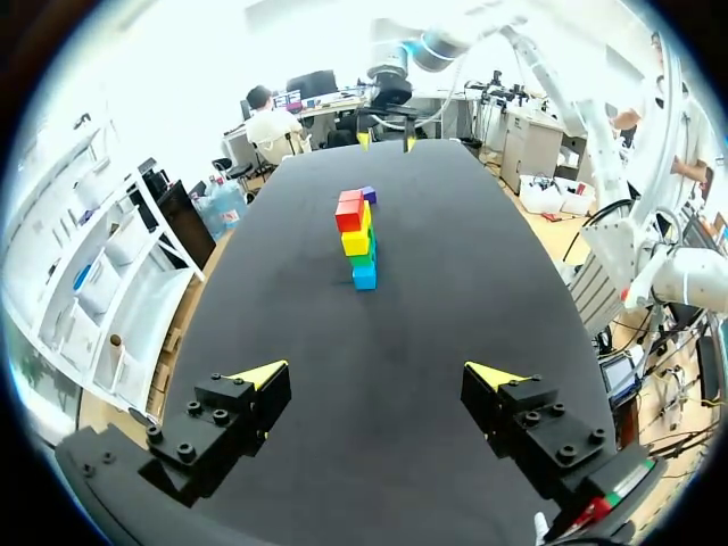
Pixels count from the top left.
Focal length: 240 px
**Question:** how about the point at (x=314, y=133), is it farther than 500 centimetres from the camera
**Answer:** No.

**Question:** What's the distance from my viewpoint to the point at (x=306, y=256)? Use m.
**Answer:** Approximately 0.432 metres.

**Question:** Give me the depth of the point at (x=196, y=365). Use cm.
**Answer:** Approximately 29.8 centimetres.

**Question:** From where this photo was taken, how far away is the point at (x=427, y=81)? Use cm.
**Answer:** Approximately 205.2 centimetres.

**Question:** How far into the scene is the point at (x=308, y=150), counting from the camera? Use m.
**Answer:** Approximately 2.103 metres.

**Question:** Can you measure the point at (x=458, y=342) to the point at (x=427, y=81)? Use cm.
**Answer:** Approximately 301.2 centimetres.

